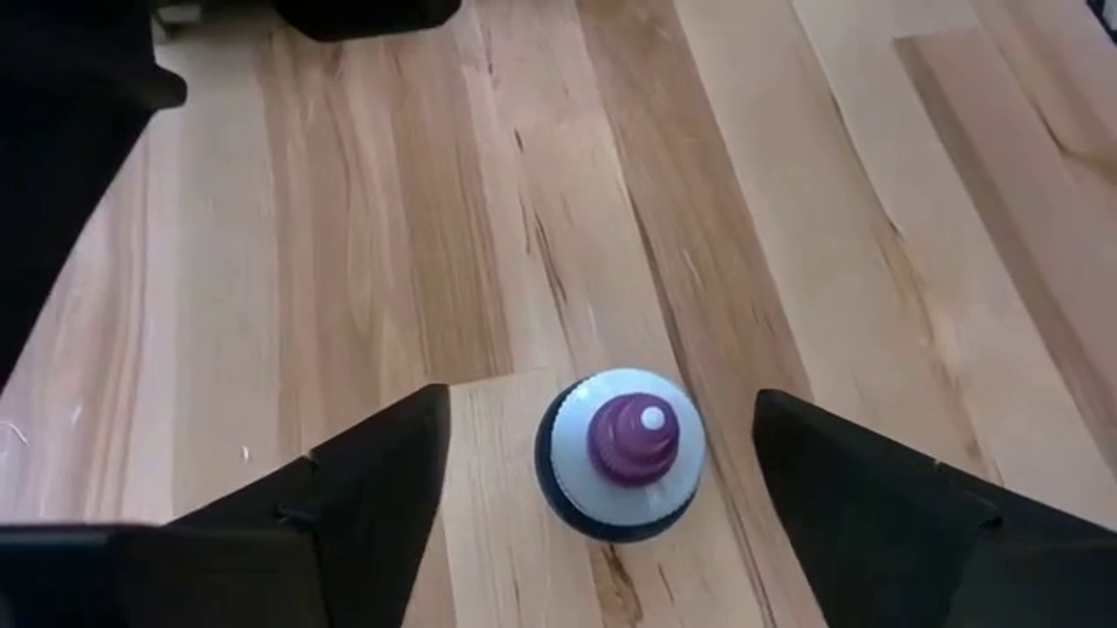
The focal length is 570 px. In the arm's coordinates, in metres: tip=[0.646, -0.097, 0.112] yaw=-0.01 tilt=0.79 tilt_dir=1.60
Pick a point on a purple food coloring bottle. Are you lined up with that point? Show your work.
Purple food coloring bottle: pixel (622, 457)
Spot straight below the gripper: (615, 416)
Offset right in the image: about 0.000 m
Offset up in the image: about -0.011 m
Image right, in the arm's axes = (cos(yaw), sin(yaw)) = (cos(-0.01), sin(-0.01)) = (1.000, -0.010)
Image up, in the arm's axes = (-sin(yaw), cos(yaw)) = (0.010, 1.000)
Move = offset right * image right + offset up * image up = 0.000 * (1.000, -0.010) + (-0.011) * (0.010, 1.000) = (0.000, -0.011) m
Target = tip + move = (0.646, -0.097) + (0.000, -0.011) = (0.646, -0.108) m
Length of the move = sqrt(0.000^2 + (-0.011)^2) = 0.011 m
Lined up (within 0.02 m)? 0.011 < 0.02, so yes
